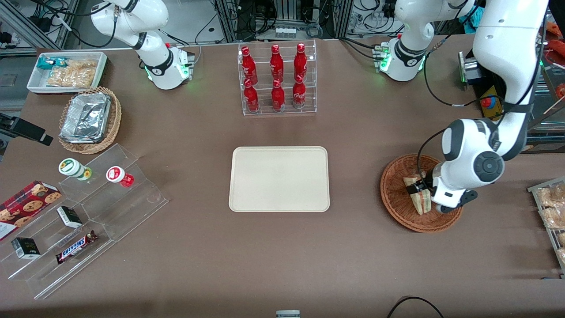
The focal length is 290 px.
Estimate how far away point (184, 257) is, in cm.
102.5
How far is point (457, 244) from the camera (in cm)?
100.2
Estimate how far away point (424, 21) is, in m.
0.99
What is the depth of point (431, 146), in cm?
114.4
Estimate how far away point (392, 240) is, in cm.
101.6
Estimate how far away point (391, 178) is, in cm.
107.6
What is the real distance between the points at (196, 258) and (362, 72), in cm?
101.9
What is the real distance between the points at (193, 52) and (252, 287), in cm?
107.2
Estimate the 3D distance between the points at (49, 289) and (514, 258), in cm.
157.9
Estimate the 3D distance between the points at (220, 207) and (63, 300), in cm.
60.2
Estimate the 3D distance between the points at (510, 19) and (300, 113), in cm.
75.3
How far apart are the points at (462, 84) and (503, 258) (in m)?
0.71
